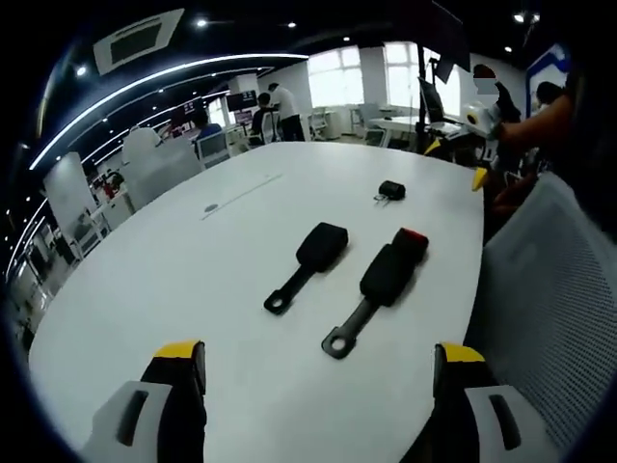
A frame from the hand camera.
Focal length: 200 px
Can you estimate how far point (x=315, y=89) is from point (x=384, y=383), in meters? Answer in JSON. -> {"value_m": 5.419}
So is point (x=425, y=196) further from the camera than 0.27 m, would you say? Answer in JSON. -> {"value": true}
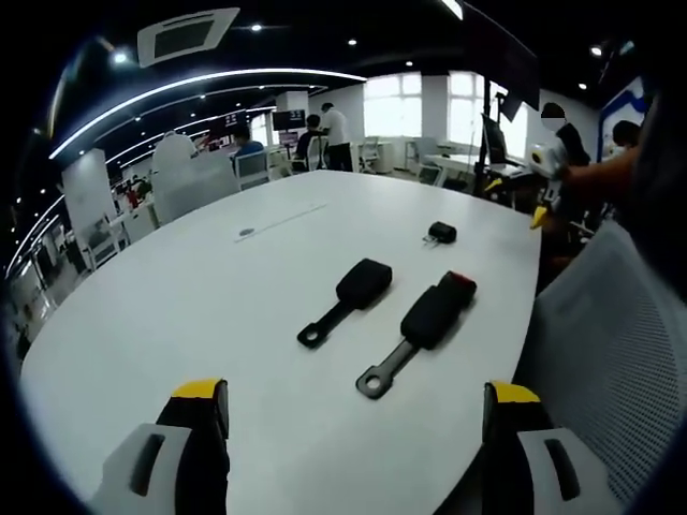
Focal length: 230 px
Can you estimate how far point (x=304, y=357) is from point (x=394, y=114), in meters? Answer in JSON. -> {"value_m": 5.117}
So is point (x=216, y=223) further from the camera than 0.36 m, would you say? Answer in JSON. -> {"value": true}
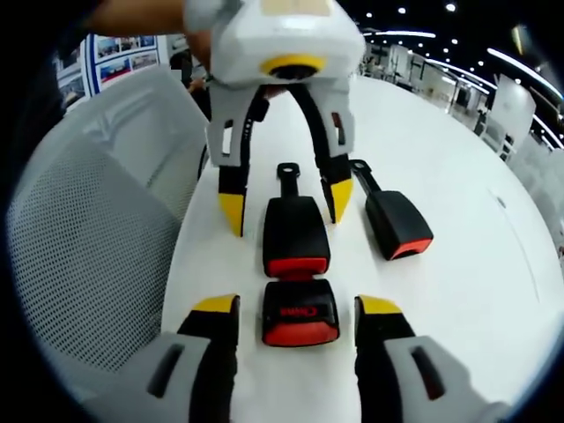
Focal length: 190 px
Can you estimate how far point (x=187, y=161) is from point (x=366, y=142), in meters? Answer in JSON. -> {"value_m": 0.300}
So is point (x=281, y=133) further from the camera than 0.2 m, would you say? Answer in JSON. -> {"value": true}
